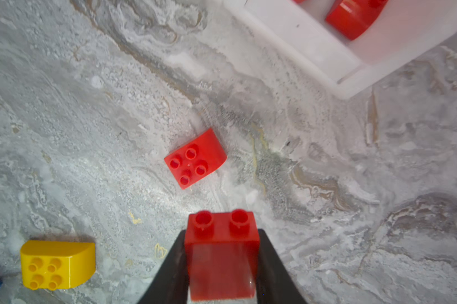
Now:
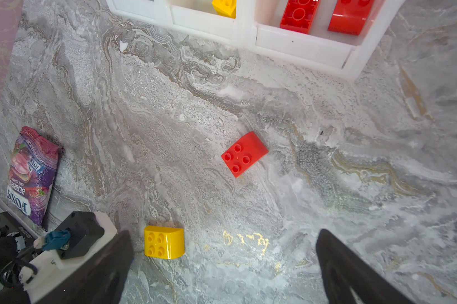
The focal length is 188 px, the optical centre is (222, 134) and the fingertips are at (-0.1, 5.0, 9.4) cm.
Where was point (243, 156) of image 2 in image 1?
[197, 164]
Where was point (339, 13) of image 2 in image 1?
[348, 5]
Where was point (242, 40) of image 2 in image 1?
out of view
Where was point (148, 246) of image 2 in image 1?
[31, 276]
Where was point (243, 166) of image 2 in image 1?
[195, 177]
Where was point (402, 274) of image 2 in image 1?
[319, 271]
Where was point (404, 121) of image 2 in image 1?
[359, 145]
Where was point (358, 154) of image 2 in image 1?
[315, 171]
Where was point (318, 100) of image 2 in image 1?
[293, 105]
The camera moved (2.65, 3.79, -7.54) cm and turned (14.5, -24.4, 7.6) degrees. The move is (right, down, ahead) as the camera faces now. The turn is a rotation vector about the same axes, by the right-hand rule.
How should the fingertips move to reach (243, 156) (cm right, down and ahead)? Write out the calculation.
Match in image 1: (197, 164)
Lens distortion: small
Corrected for the turn = (197, 164) rotated by (-14.5, 24.4, -7.6) degrees = (289, 217)
Parallax in y = 217 - 156 = 61 px
Pixels from centre = 217 - 134 = 83 px
Depth = (focal length × move down - pixels from centre × move ahead) / parallax = (188 × 3.79 - 83 × (-7.54)) / 61 = (712.52 - (-625.82)) / 61 = 1338.34 / 61 = 21.9 cm
Right of the camera ≈ 2.4 cm
Down from the camera ≈ 2.4 cm
Offset = (right, down, depth) - fingertips = (2.4, 2.4, 21.9) - (-0.1, 5.0, 9.4) = (2.5, -2.6, 12.5) cm
Between the fingers? no
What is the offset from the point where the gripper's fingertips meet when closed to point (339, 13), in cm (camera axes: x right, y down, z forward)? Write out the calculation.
Match in image 1: (348, 5)
Lens distortion: small
Corrected for the turn = (348, 5) rotated by (-14.5, 24.4, -7.6) degrees = (451, 2)
Parallax in x = 451 - 339 = 112 px
Pixels from centre = 451 - 222 = 229 px
Depth = (focal length × move right - pixels from centre × move ahead) / parallax = (188 × 2.65 - 229 × (-7.54)) / 112 = (498.2 - (-1726.66)) / 112 = 2224.86 / 112 = 19.9 cm
Right of the camera ≈ 12.4 cm
Down from the camera ≈ -12.0 cm
Offset = (right, down, depth) - fingertips = (12.4, -12.0, 19.9) - (-0.1, 5.0, 9.4) = (12.5, -17.0, 10.5) cm
Between the fingers? no
